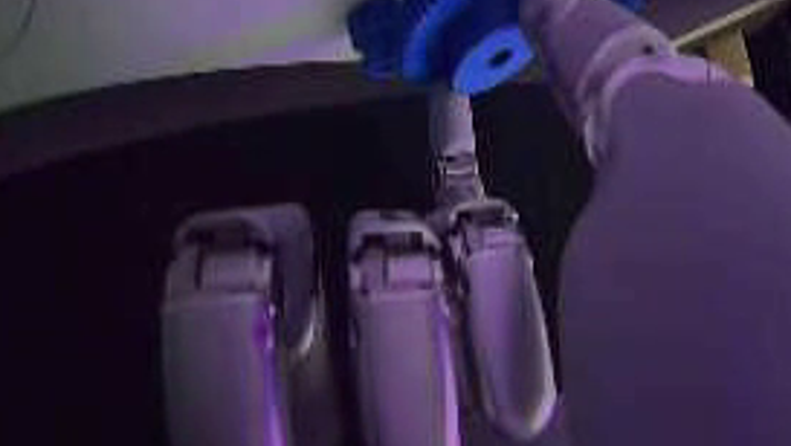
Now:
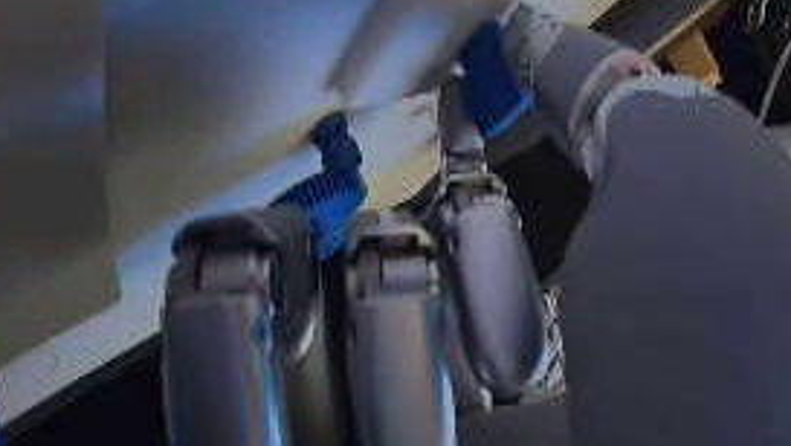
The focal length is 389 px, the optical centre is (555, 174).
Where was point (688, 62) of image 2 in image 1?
[719, 59]
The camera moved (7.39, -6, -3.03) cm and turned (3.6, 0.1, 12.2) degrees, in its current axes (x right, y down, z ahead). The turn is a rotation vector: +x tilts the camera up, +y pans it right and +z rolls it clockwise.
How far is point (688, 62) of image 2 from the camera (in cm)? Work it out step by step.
Match in image 1: (719, 59)
Lens distortion: too large to triangulate
Depth by eye ≈ 194.6 cm
